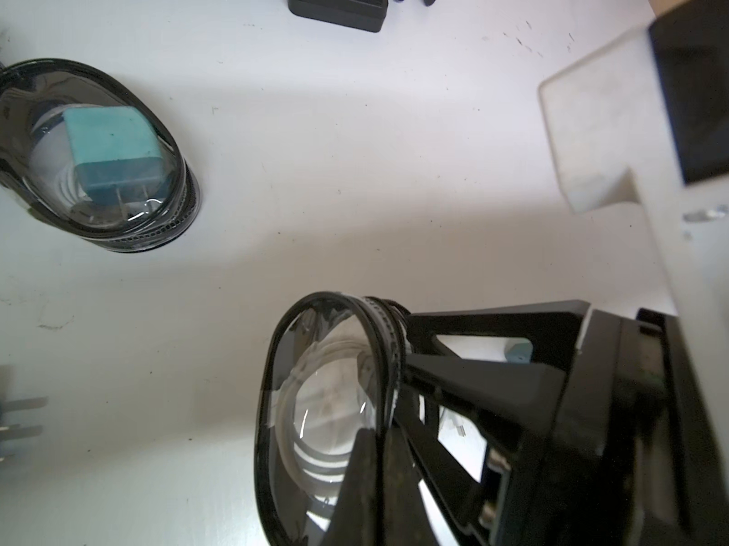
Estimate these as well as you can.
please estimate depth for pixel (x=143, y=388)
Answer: It's 18.2 centimetres away.
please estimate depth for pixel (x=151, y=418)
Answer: It's 17.9 centimetres away.
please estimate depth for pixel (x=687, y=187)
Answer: It's 5.9 centimetres away.
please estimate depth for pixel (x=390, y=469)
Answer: It's 7.5 centimetres away.
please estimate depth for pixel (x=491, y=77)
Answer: It's 32.3 centimetres away.
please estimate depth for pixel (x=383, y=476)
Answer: It's 7.5 centimetres away.
